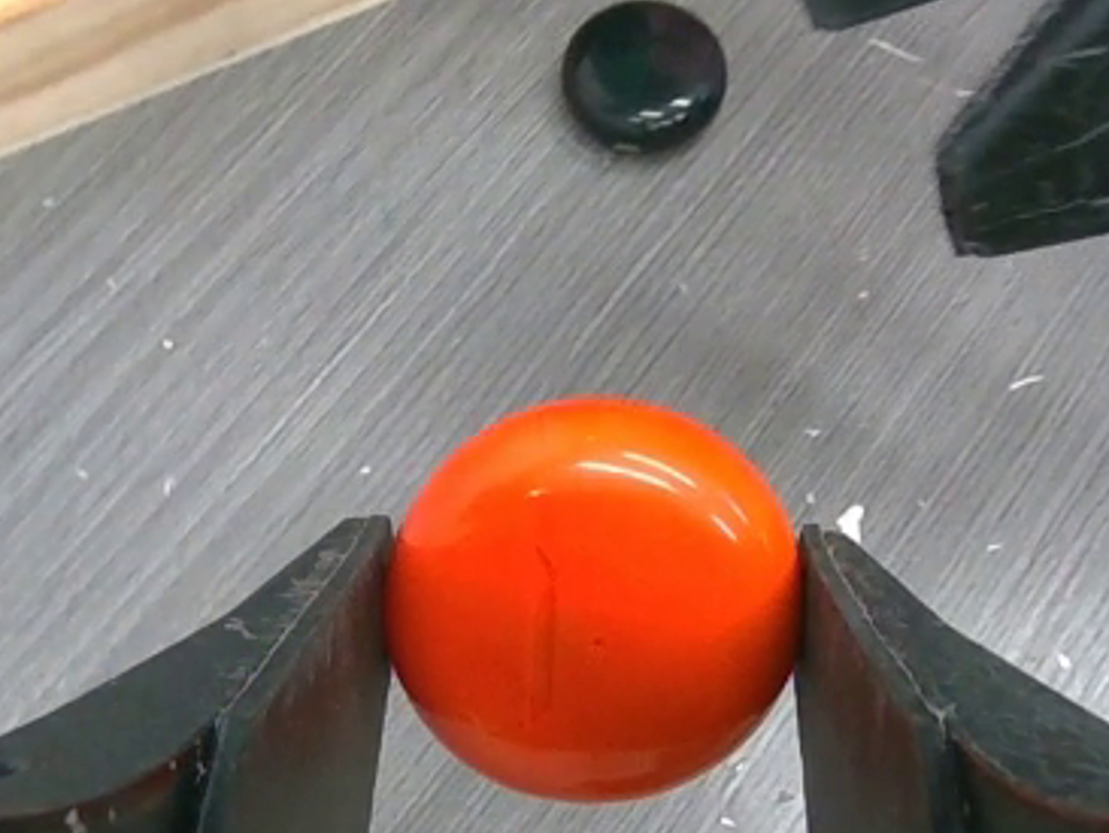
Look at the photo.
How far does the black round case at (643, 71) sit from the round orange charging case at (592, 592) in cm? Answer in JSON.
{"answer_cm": 24.4}

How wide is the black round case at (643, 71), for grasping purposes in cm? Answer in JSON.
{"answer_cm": 4.8}

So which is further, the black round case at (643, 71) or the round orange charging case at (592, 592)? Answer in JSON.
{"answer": "black round case"}

